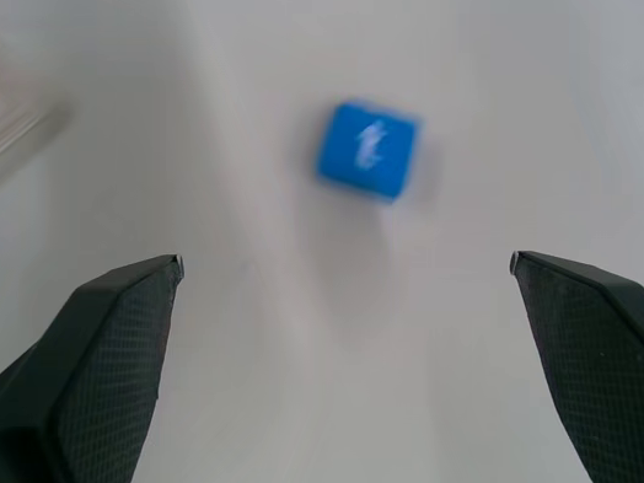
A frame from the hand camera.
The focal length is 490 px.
Along the camera's viewing axis, the spot at column 332, row 269 is 17.3 cm out.
In camera coordinates, the spot at column 337, row 214 has a depth of 17.8 cm.
The spot at column 114, row 329 lies at a distance from the spot at column 332, row 269 of about 10.9 cm.
Going straight from the spot at column 444, row 200 to the spot at column 414, row 130 covers 2.8 cm.
Measured from the camera, the spot at column 349, row 321 is 16.8 cm away.
Straight-line distance, the spot at column 337, row 214 to the spot at column 573, row 321: 10.7 cm.
